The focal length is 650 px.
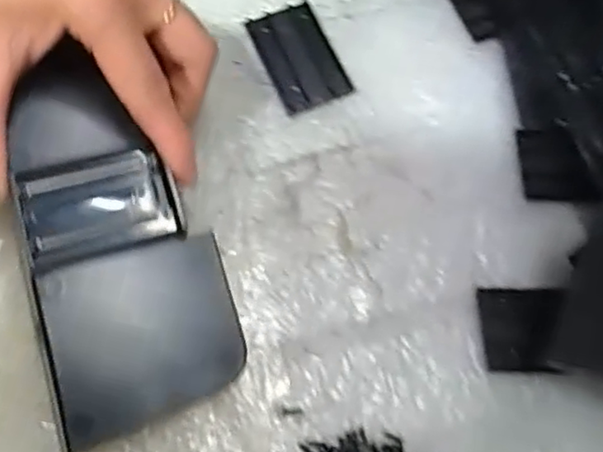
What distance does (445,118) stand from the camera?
0.317 m

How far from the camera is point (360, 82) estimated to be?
31.8 cm

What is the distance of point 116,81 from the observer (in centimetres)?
23.4

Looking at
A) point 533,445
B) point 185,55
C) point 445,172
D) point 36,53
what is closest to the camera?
point 36,53

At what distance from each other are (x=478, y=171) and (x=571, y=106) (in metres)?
0.055

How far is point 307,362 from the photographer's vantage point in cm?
28.1

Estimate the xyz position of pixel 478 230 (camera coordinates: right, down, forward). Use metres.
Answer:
(0.078, 0.001, 0.304)

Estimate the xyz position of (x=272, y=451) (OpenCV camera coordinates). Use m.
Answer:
(-0.013, 0.088, 0.268)

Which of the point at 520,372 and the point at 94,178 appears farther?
the point at 520,372

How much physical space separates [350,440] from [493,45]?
199 millimetres

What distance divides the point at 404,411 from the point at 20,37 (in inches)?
8.30

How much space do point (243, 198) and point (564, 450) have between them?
0.537 ft

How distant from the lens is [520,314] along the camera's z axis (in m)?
0.294

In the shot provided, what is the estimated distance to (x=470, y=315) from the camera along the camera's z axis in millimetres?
295

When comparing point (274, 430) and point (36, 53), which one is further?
point (274, 430)

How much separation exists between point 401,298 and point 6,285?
17.0cm

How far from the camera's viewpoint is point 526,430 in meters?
0.284

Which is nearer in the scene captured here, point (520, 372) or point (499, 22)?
point (520, 372)

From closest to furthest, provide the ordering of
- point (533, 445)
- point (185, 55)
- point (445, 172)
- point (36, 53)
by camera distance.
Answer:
point (36, 53)
point (185, 55)
point (533, 445)
point (445, 172)

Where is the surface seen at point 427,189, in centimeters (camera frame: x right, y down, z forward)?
(5.7, -1.8, 30.7)

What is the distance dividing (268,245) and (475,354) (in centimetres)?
9.8

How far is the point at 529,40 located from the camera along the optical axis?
32.9cm

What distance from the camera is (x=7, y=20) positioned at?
22.1 centimetres
